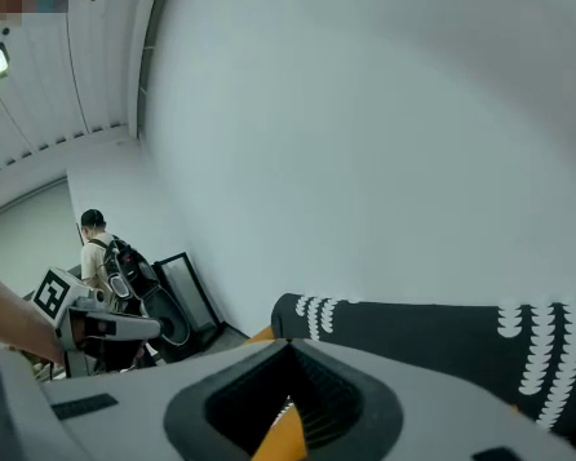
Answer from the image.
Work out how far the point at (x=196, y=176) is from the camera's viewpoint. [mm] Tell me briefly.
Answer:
Roughly 1155 mm from the viewpoint.
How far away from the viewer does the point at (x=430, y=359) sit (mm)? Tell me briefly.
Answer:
It's about 321 mm away.
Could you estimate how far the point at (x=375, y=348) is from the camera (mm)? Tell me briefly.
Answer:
I'd say 435 mm.
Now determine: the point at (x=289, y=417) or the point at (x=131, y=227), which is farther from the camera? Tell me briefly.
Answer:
The point at (x=131, y=227).
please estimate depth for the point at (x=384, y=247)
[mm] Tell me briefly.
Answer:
447 mm.
